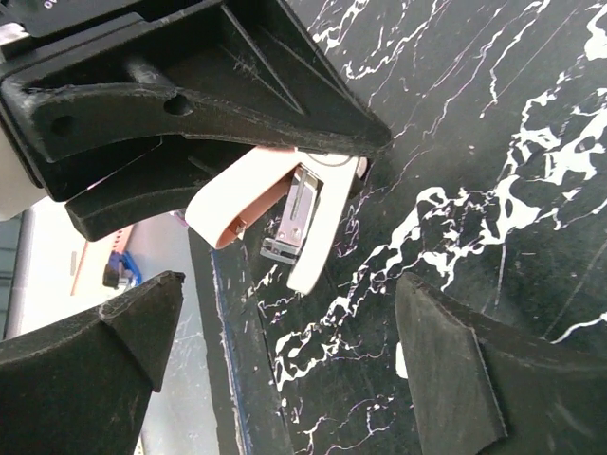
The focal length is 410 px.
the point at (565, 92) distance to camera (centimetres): 19.2
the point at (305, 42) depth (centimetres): 15.7
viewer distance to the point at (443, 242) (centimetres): 23.5
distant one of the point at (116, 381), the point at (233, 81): point at (233, 81)
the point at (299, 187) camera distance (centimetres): 14.9
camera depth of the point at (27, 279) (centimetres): 183.6
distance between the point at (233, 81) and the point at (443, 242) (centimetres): 15.0
